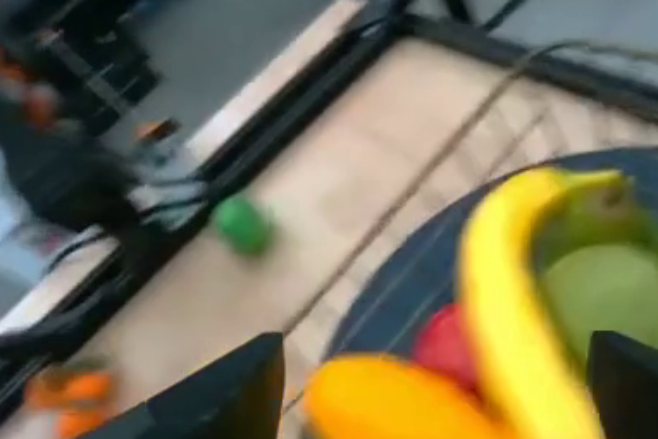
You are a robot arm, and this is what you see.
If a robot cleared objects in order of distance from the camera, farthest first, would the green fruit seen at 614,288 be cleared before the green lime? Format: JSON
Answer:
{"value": "no"}
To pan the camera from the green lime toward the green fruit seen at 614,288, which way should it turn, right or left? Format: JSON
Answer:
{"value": "right"}
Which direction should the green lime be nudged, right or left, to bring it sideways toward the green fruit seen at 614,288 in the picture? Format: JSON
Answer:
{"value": "right"}
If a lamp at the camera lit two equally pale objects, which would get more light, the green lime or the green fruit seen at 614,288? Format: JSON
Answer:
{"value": "the green fruit"}
